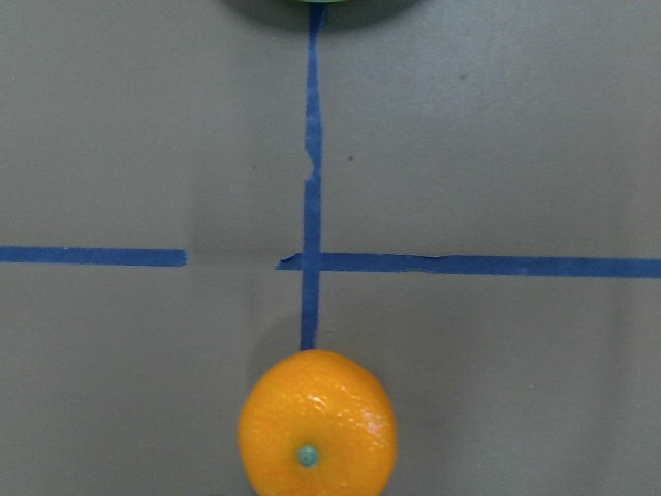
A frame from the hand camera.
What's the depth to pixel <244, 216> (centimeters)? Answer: 27.1 cm
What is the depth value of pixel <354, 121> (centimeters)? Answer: 26.5 cm
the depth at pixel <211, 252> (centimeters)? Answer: 27.3 cm
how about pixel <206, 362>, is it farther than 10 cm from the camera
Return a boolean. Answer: true
